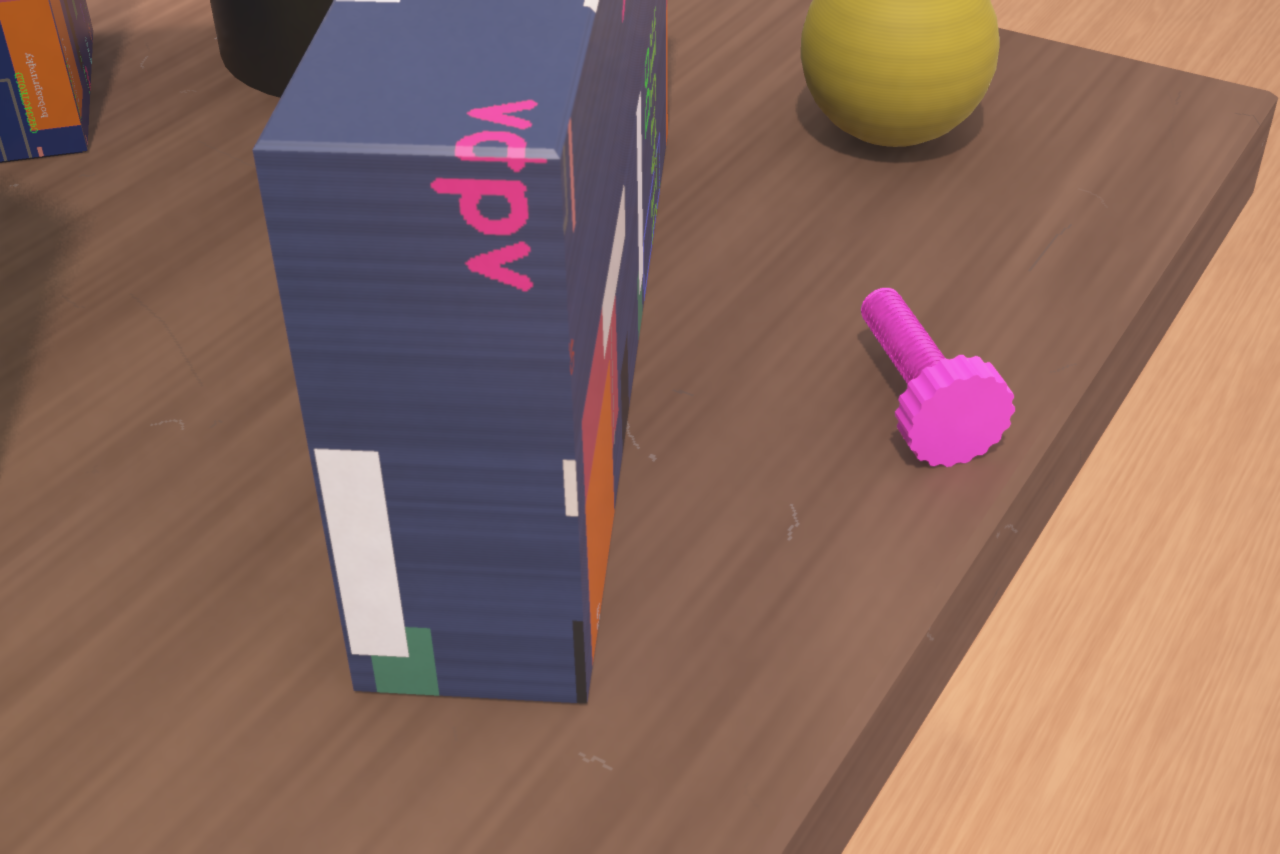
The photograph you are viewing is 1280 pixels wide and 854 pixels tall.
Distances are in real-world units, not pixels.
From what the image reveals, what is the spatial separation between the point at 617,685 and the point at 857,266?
120 mm

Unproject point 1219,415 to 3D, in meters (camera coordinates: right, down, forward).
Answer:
(0.503, -0.010, 1.387)

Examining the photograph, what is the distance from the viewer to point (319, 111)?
0.182 meters

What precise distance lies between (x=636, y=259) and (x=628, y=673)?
0.274 ft

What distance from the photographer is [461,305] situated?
18.8 centimetres

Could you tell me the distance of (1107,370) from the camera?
303mm

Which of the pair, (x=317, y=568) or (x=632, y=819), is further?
(x=317, y=568)

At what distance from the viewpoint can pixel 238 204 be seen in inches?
13.46

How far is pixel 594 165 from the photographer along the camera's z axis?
0.210 m

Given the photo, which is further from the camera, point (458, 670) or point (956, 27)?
point (956, 27)

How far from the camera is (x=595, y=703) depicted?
0.232 metres

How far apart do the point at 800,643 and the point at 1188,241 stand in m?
0.149

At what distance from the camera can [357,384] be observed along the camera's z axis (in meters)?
0.197

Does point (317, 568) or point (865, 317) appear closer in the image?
point (317, 568)

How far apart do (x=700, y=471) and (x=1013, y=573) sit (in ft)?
0.207

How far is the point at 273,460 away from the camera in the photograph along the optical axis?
0.276 m

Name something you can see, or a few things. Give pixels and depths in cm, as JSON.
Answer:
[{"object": "bolt", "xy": [939, 389], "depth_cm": 26.0}]

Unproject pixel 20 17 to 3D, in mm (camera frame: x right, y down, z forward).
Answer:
(-131, -87, 337)
